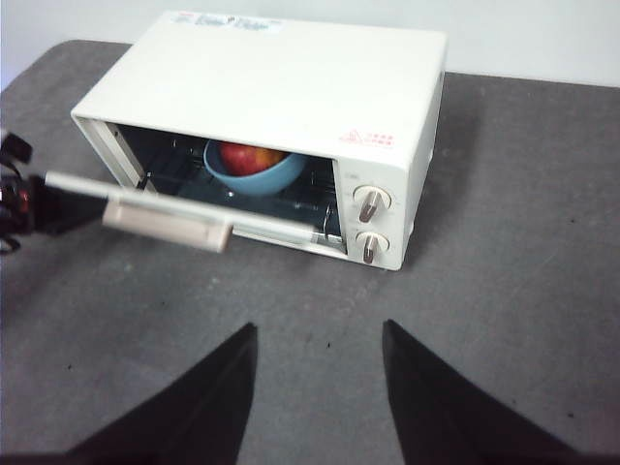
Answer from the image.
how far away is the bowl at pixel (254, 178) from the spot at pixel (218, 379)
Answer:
approximately 38.0cm
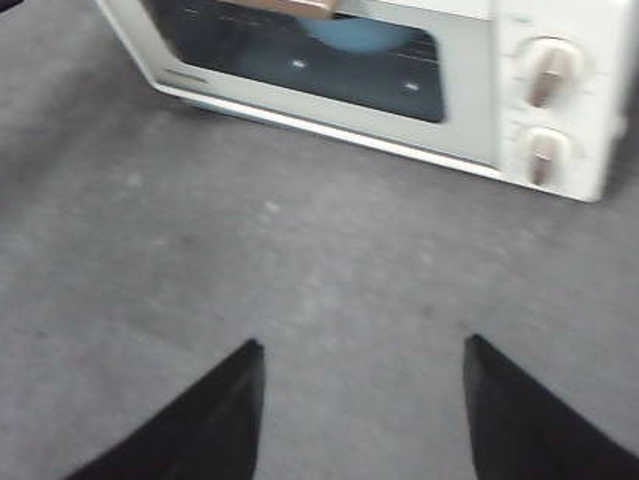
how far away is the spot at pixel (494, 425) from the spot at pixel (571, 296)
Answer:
approximately 37.7cm
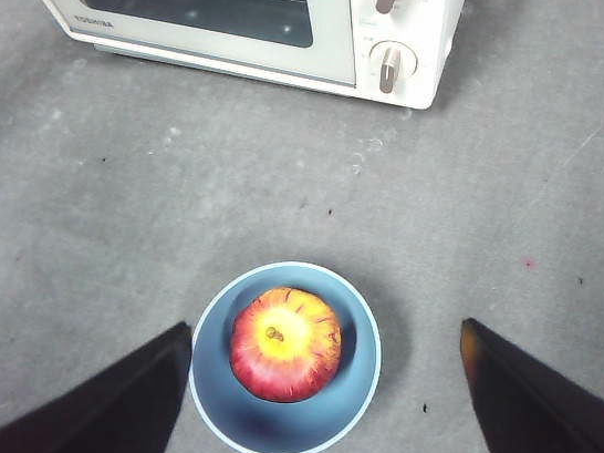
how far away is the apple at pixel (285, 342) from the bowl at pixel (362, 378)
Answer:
approximately 5.8cm
